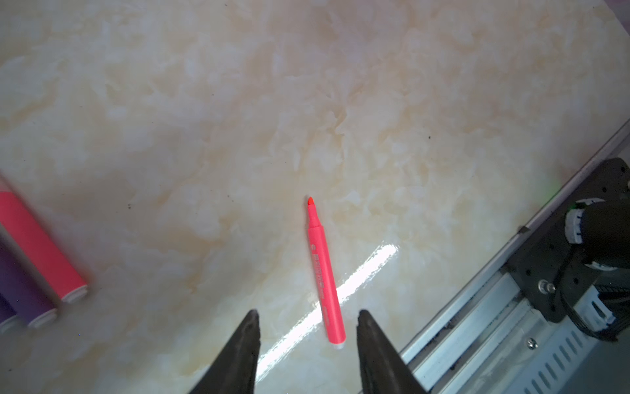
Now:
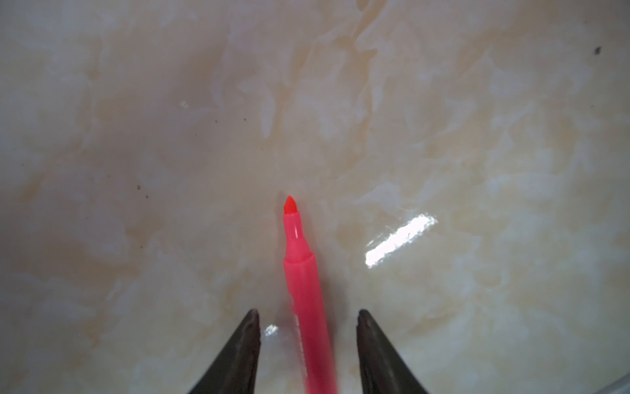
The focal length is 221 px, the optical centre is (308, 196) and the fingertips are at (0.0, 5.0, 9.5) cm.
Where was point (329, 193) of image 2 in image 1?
[327, 197]
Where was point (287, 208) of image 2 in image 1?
[309, 202]
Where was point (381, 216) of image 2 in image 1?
[351, 207]
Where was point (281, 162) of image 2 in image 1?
[304, 181]
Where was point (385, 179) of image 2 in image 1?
[352, 189]
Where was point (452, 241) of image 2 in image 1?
[385, 217]
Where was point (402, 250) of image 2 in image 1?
[363, 224]
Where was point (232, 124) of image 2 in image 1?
[279, 164]
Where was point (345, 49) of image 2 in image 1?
[330, 133]
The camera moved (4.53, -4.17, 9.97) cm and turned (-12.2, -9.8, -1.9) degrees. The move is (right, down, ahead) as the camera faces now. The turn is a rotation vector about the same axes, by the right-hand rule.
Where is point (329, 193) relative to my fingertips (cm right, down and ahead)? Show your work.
Same point in image 1: (327, 197)
Lens distortion: small
Corrected for the turn = (327, 197) rotated by (12.2, 9.8, 1.9) degrees = (368, 150)
Shift in y = 150 − 193 = -43 px
Pixels from centre = 150 − 196 = -46 px
Depth = (focal length × move down − pixels from centre × move ahead) ÷ shift = (221 × (-4.17) − (-46) × 9.97) ÷ (-43) = (-921.57 − (-458.62)) ÷ (-43) = -462.95 ÷ (-43) = 10.8 cm
Right of the camera = (x − centre x) × depth ÷ focal length = (329 − 308) × 10.8 ÷ 221 = 1.0 cm
Down from the camera = (y − centre y) × depth ÷ focal length = (193 − 196) × 10.8 ÷ 221 = -0.1 cm
Offset = (right, down, depth) − fingertips = (1.0, -0.1, 10.8) − (0.0, 5.0, 9.5) = (1.0, -5.1, 1.3) cm
Between the fingers? no
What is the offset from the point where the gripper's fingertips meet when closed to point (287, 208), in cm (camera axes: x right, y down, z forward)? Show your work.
Same point in image 1: (309, 202)
Lens distortion: small
Corrected for the turn = (309, 202) rotated by (12.2, 9.8, 1.9) degrees = (348, 155)
Shift in x = 348 − 287 = 61 px
Pixels from centre = 348 − 308 = 40 px
Depth = (focal length × move right − pixels from centre × move ahead) ÷ shift = (221 × 4.53 − 40 × 9.97) ÷ 61 = (1001.13 − 398.8) ÷ 61 = 602.33 ÷ 61 = 9.9 cm
Right of the camera = (x − centre x) × depth ÷ focal length = (287 − 308) × 9.9 ÷ 221 = -0.9 cm
Down from the camera = (y − centre y) × depth ÷ focal length = (208 − 196) × 9.9 ÷ 221 = 0.5 cm
Offset = (right, down, depth) − fingertips = (-0.9, 0.5, 9.9) − (0.0, 5.0, 9.5) = (-0.9, -4.5, 0.4) cm
Between the fingers? no
